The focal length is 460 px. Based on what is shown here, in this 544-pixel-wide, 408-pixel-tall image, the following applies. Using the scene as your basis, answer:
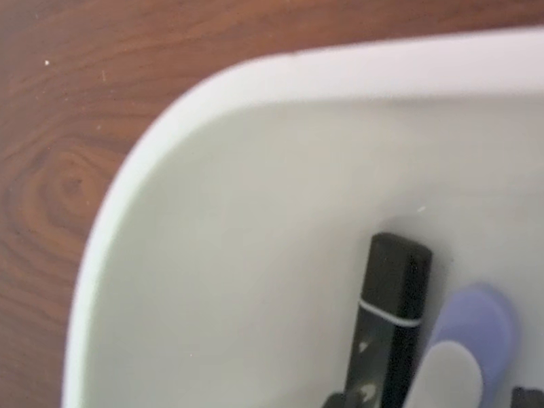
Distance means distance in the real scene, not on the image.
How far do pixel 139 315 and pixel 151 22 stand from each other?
0.149 meters

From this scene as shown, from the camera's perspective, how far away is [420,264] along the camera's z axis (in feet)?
0.365

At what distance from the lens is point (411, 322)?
11.3 centimetres

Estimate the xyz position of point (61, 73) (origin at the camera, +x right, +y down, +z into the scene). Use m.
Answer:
(-0.101, -0.063, 0.266)

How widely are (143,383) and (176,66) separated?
12.9 centimetres

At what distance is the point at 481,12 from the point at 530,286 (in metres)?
0.065

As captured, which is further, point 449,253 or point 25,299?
point 25,299

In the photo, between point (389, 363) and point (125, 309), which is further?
point (389, 363)

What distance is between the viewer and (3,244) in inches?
12.39

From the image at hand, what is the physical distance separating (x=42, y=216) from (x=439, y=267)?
8.96 inches

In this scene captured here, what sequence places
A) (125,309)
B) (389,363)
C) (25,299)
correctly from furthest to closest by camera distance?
(25,299) > (389,363) > (125,309)

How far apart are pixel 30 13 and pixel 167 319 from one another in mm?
252

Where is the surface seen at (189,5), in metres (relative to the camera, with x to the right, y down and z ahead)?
(-0.031, -0.073, 0.192)

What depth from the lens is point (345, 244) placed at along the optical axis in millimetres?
119

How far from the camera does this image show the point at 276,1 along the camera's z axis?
0.157 m

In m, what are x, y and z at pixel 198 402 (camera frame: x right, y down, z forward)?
(-0.013, 0.038, 0.107)

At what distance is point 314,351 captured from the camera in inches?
4.91

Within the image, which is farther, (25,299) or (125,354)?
(25,299)

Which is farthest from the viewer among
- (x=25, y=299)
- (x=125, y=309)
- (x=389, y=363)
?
(x=25, y=299)

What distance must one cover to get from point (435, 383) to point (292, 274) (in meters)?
0.042

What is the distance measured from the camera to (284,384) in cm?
12.1

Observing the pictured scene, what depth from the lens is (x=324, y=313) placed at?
0.123 m

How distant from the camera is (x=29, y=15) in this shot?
29.4 centimetres
